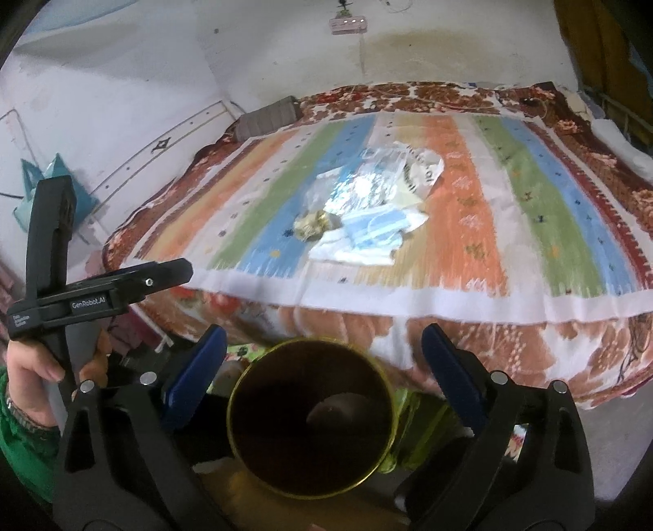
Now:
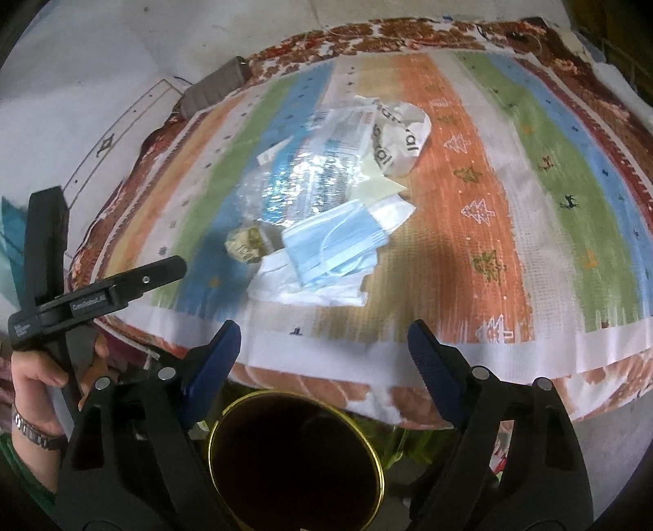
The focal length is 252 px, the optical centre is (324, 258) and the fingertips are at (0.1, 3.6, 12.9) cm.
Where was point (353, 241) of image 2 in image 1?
[389, 222]
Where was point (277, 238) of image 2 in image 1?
[337, 220]
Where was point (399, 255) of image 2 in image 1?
[416, 241]
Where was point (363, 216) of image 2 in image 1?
[396, 211]
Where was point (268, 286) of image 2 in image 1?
[326, 250]
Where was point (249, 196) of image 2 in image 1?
[317, 194]
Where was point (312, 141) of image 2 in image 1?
[367, 164]
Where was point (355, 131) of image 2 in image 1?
[395, 162]
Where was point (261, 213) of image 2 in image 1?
[327, 204]
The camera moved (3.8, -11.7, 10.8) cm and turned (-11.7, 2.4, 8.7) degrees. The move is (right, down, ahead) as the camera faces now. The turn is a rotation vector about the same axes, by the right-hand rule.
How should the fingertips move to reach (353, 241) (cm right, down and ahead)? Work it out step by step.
Match in image 1: (389, 222)
Lens distortion: small
Without the rotation = (389, 222) rotated by (11.7, -2.4, -8.7) degrees = (371, 159)
Shift in y = 159 - 241 = -82 px
Pixels from centre = 159 - 258 = -99 px
Depth = (focal length * move down - pixels from centre * move ahead) / shift = (252 * (-11.7) - (-99) * 10.8) / (-82) = (-2948.4 - (-1069.2)) / (-82) = -1879.2 / (-82) = 22.9 cm
Right of the camera = (x - centre x) * depth / focal length = (353 - 324) * 22.9 / 252 = 2.6 cm
Down from the camera = (y - centre y) * depth / focal length = (241 - 258) * 22.9 / 252 = -1.5 cm
Offset = (right, down, depth) - fingertips = (2.6, -1.5, 22.9) - (0.1, 3.6, 12.9) = (2.5, -5.1, 10.0) cm
Would the fingertips close on that exact spot? no
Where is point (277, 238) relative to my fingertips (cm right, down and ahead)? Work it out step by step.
Match in image 1: (337, 220)
Lens distortion: small
Without the rotation = (337, 220) rotated by (11.7, -2.4, -8.7) degrees = (317, 164)
Shift in y = 164 - 238 = -74 px
Pixels from centre = 164 - 258 = -94 px
Depth = (focal length * move down - pixels from centre * move ahead) / shift = (252 * (-11.7) - (-94) * 10.8) / (-74) = (-2948.4 - (-1015.2)) / (-74) = -1933.2 / (-74) = 26.1 cm
Right of the camera = (x - centre x) * depth / focal length = (277 - 324) * 26.1 / 252 = -4.9 cm
Down from the camera = (y - centre y) * depth / focal length = (238 - 258) * 26.1 / 252 = -2.1 cm
Offset = (right, down, depth) - fingertips = (-4.9, -2.1, 26.1) - (0.1, 3.6, 12.9) = (-5.0, -5.7, 13.2) cm
Would the fingertips close on that exact spot? no
